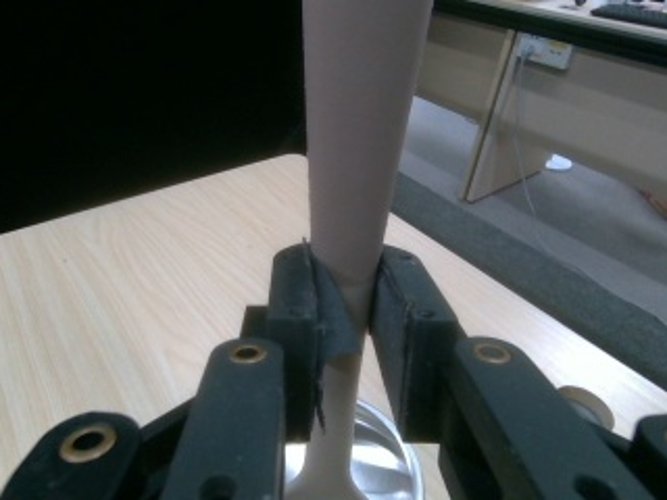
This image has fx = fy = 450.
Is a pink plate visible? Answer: no
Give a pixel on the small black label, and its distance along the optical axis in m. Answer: not visible
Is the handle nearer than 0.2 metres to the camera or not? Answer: yes
